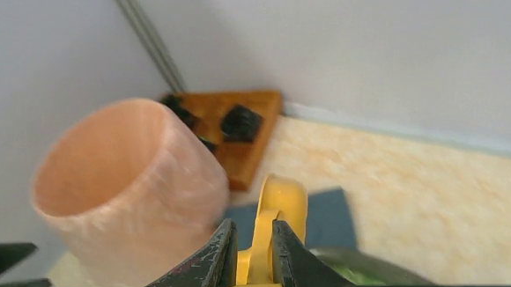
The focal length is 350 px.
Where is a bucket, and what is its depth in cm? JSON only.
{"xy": [131, 189], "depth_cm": 44.7}
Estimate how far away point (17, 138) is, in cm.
68.2
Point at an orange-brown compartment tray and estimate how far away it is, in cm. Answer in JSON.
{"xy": [240, 158], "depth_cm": 72.3}
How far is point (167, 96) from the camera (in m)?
0.895
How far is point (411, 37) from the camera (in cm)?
54.3
